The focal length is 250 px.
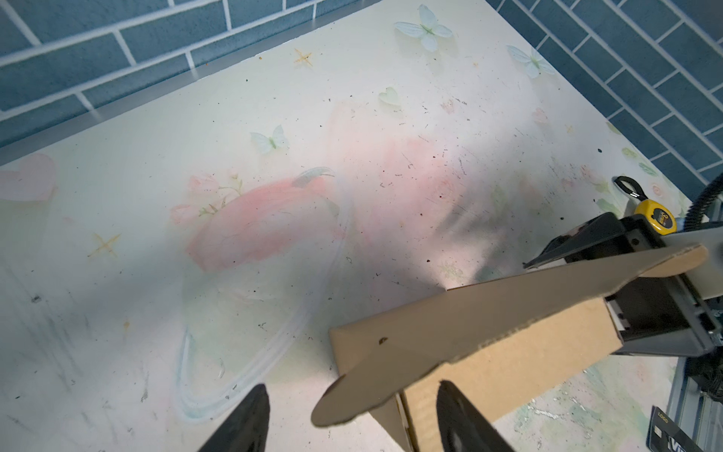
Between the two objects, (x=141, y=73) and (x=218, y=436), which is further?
(x=141, y=73)

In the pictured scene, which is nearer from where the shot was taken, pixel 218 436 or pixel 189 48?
pixel 218 436

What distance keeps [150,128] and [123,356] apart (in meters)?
0.225

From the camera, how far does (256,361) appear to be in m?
0.243

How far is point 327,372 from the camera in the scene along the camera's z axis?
0.254 m

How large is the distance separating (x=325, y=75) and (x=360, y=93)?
0.056m

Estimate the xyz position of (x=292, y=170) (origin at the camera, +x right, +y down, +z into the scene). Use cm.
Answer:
(-7.4, -8.8, 31.3)

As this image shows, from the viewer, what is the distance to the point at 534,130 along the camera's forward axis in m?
0.452

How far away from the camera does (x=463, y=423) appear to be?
2.80 inches

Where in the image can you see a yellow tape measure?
[655,217]

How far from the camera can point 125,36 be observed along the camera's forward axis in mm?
270

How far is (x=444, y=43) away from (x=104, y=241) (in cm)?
57.7

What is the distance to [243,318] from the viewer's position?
0.251 m

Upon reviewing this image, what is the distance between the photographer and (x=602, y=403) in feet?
1.049

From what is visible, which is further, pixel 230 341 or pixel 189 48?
pixel 189 48

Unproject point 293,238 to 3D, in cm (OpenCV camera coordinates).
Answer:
(-6.6, -0.8, 28.7)

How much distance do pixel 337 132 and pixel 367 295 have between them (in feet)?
0.686

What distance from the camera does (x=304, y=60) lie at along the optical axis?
1.219 ft
